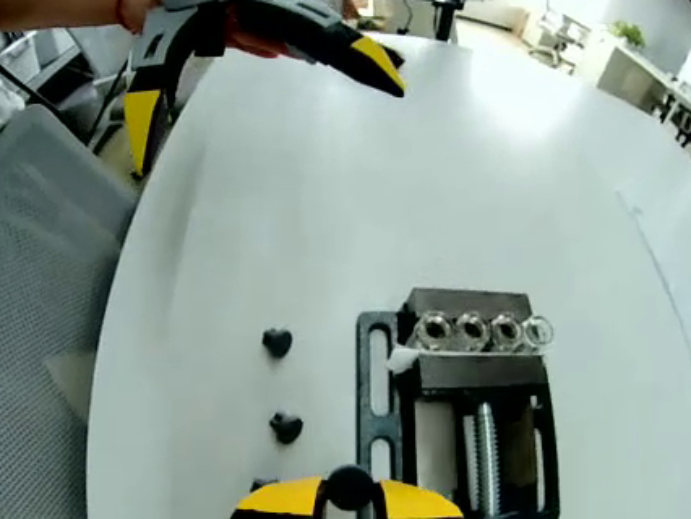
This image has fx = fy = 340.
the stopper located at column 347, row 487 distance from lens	107 millimeters
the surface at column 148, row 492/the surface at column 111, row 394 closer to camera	the surface at column 148, row 492
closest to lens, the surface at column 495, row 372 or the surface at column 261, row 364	the surface at column 495, row 372
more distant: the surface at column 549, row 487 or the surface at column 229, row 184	the surface at column 229, row 184
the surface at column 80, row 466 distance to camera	167 millimeters
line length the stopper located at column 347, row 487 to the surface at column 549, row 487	157 millimeters
